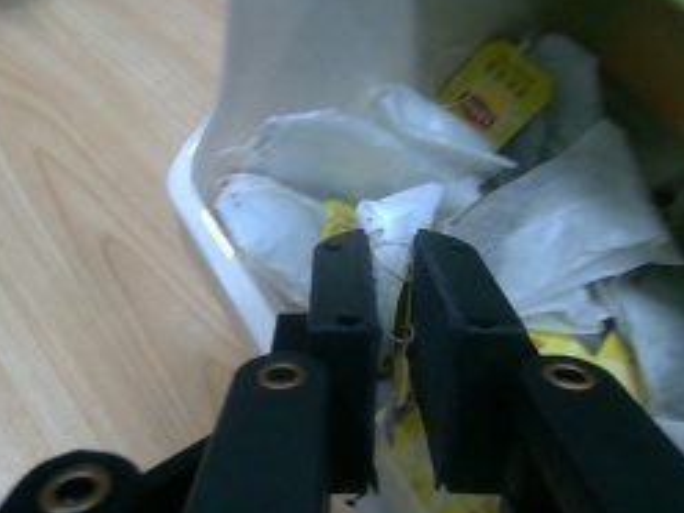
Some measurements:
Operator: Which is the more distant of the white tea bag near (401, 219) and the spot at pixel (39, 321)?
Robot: Of the white tea bag near (401, 219) and the spot at pixel (39, 321), the one with the larger depth is the spot at pixel (39, 321).
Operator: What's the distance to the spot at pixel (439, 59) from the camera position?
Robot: Along the camera's viewing axis, the spot at pixel (439, 59) is 174mm out.
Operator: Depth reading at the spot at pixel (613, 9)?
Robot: From where the picture was taken, the spot at pixel (613, 9) is about 169mm away.
